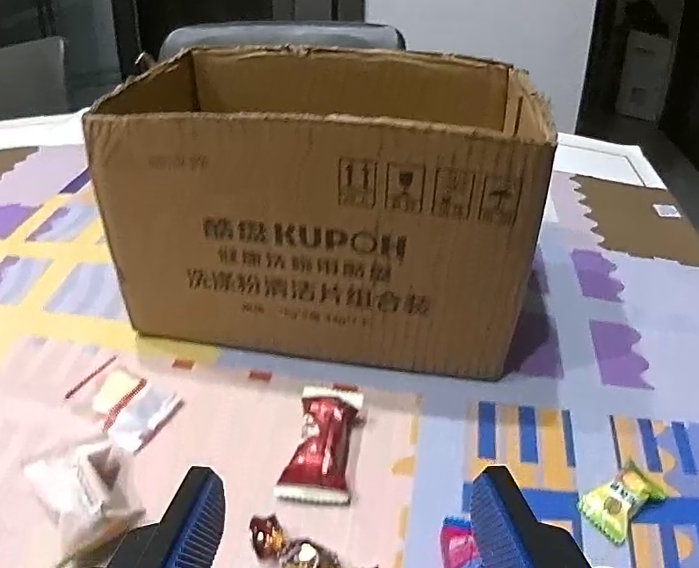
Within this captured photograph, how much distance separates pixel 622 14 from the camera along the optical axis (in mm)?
2905

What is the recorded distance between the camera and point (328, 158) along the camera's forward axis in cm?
23.2

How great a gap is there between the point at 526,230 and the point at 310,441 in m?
0.140

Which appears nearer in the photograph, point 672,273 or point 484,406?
point 484,406

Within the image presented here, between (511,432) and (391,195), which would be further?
(511,432)

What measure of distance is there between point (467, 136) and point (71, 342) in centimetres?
27.6

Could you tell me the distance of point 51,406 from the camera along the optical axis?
282 millimetres

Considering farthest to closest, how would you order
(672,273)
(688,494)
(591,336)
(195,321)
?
(672,273), (591,336), (195,321), (688,494)

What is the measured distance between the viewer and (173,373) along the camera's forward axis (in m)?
0.307

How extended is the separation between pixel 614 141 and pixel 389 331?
2886mm

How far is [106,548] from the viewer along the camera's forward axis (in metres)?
0.211

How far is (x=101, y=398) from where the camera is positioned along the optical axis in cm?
27.7

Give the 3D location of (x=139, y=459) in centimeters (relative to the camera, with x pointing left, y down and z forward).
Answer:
(10.9, 8.9, 25.6)

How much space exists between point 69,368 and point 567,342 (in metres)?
0.320

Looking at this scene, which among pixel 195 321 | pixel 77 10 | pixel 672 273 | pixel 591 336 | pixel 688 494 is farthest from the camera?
pixel 77 10

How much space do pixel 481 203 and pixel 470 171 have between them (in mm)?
16

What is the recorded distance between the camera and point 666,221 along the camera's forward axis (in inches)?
18.70

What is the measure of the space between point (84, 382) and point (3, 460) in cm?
6.8

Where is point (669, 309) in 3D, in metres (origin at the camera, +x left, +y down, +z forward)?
(-0.242, 0.015, 0.360)

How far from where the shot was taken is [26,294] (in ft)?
1.213

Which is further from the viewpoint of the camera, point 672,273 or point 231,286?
point 672,273

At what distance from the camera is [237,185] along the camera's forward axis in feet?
0.816

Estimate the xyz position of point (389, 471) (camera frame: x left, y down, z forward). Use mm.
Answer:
(-20, 92, 256)
